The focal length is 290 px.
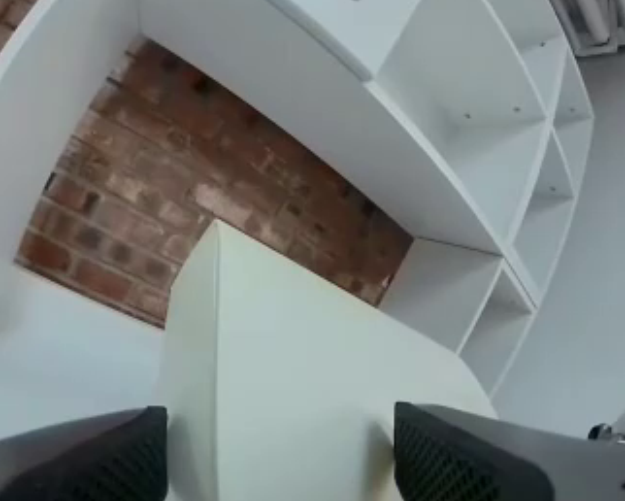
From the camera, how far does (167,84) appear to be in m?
0.46

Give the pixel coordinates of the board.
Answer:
(286, 364)

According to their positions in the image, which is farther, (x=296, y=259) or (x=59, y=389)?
(x=296, y=259)

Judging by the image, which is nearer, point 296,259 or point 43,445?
point 43,445

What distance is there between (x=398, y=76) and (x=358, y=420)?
0.70m

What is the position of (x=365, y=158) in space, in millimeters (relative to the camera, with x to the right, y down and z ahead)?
(87, -148, 463)

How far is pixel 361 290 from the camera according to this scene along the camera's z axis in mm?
763

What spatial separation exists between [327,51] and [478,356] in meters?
0.76

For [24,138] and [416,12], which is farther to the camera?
[416,12]

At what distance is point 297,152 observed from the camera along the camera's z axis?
1.990ft

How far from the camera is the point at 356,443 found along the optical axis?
0.283 feet

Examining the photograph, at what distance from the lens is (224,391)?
69 millimetres

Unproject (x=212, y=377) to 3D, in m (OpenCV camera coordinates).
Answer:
(-0.026, 0.034, 0.070)

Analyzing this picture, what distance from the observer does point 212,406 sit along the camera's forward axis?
0.212ft

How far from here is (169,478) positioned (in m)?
0.07

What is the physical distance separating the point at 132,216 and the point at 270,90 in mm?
328

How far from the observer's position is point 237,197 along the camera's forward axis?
56.5 centimetres

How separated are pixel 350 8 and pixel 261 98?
0.718ft
